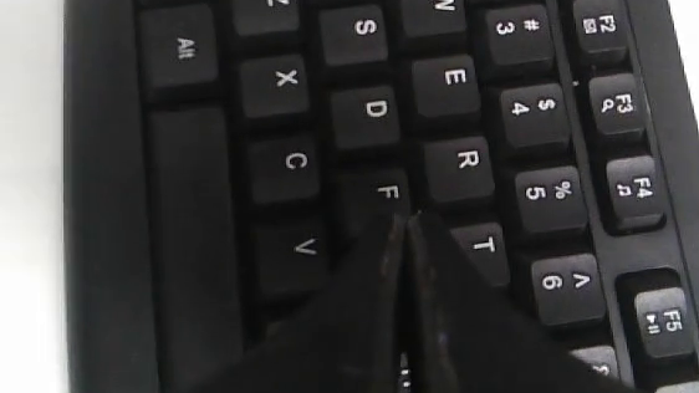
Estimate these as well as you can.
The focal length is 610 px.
Question: Is the keyboard @ <325, 37> right of the gripper or left of it?
Answer: left

Question: how far do I still have to push forward to be even with the keyboard @ <325, 37>
Measure in cm. Digits only.
Answer: 3.6

Question: In the eye-in-hand camera, how far vertically is the keyboard @ <325, 37> from the gripper's approach line (cm)? Digits only. Count down as positive.
Answer: -4.2

